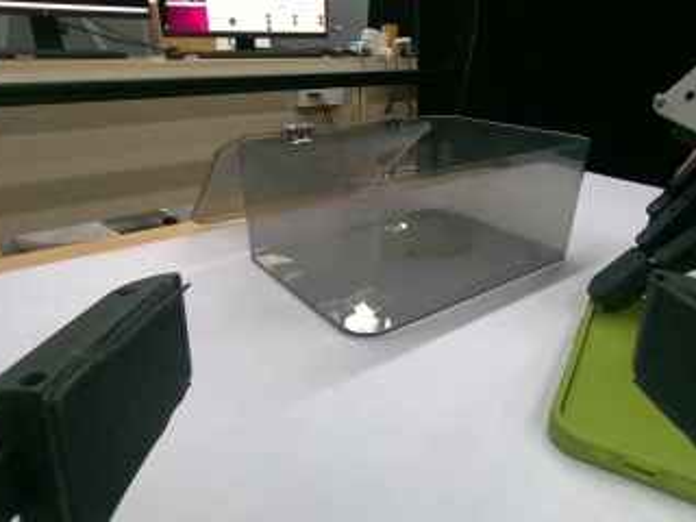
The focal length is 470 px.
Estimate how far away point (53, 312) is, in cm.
31.3
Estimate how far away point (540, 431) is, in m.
0.219
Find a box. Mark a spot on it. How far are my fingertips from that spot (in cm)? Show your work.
Where the fingertips would meet: pixel (399, 292), depth ≈ 11.4 cm
Box: pixel (407, 212), depth ≈ 26.9 cm
Ahead = object depth - fingertip depth = 26.9 - 11.4 = 15.5 cm
Right of the fingertips ≈ 1.8 cm
Down from the fingertips ≈ -3.5 cm
Total distance = √(ahead² + right² + down²) = √(15.5² + 1.8² + (-3.5)²) = 16.0 cm
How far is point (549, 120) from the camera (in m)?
1.516
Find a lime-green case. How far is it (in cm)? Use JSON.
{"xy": [610, 429], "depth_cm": 21.7}
